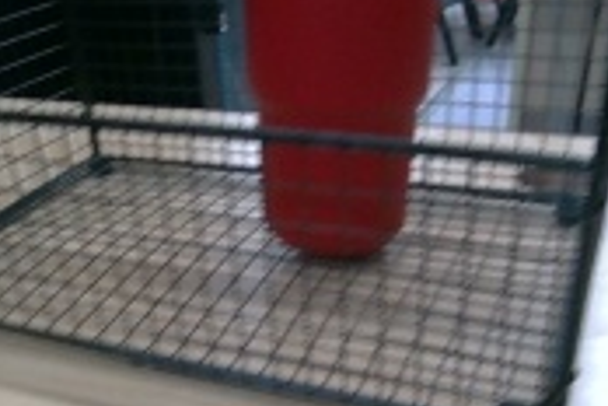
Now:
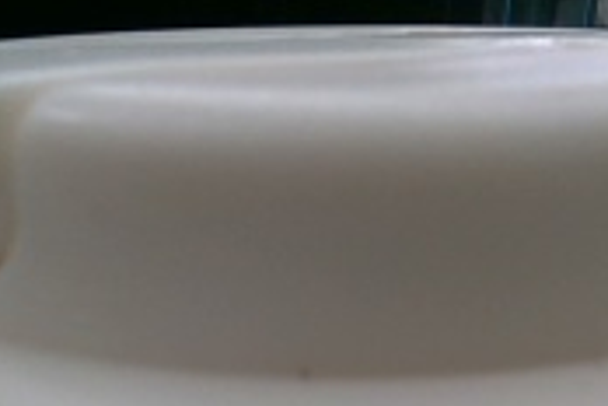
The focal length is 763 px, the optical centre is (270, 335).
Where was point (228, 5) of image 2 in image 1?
out of view
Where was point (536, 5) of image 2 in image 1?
out of view
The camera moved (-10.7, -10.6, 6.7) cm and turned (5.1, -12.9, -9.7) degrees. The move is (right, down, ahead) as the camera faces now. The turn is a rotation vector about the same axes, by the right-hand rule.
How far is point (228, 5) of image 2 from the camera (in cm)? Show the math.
Match in image 1: out of view, so can't triangulate
Estimated depth ≈ 142.1 cm
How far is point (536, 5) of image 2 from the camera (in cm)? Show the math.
Match in image 1: out of view, so can't triangulate
Estimated depth ≈ 161.0 cm
